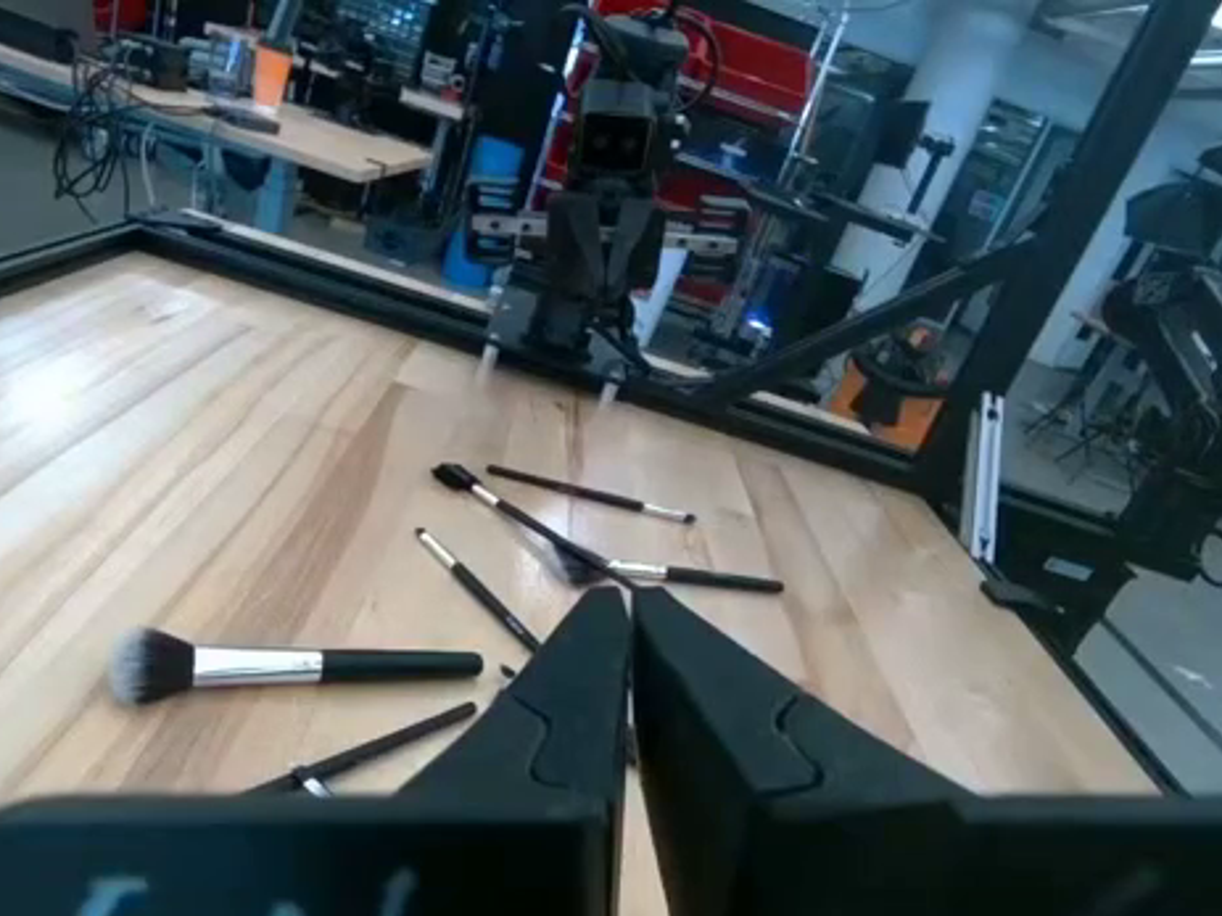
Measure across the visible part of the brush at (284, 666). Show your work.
True size ≈ 13.9 cm
Endpoints: (112, 666), (481, 666)
Apparent size = 481 - 112 = 369 px
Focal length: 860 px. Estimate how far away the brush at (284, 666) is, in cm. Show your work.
Depth = focal length · true size / apparent size = 860 · 13.9 / 369 = 32.4 cm
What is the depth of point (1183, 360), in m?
0.759
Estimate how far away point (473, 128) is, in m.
3.700
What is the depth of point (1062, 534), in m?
0.781
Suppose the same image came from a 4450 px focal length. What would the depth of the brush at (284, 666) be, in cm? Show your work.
Depth = focal length · true size / apparent size = 4450 · 13.9 / 369 = 167.6 cm
